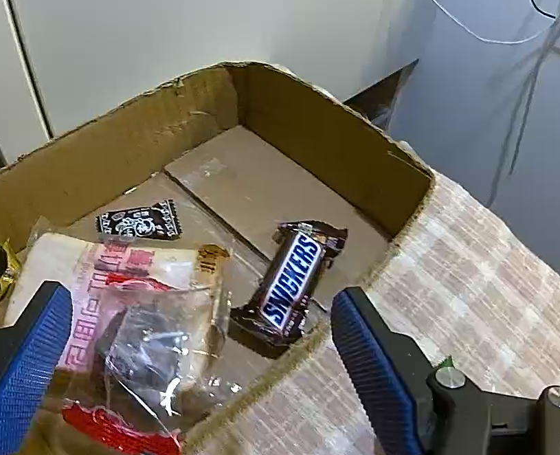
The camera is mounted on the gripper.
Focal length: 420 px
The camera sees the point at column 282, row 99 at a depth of 11 in.
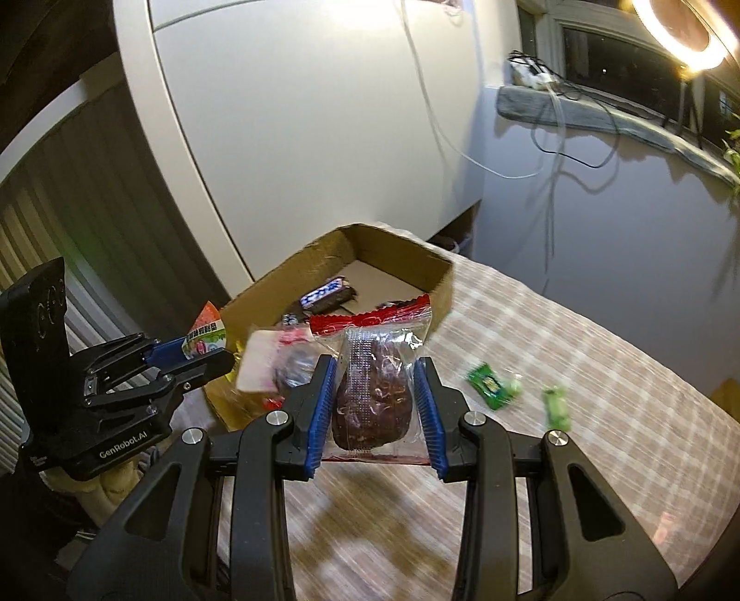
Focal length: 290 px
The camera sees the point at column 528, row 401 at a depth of 9 in.
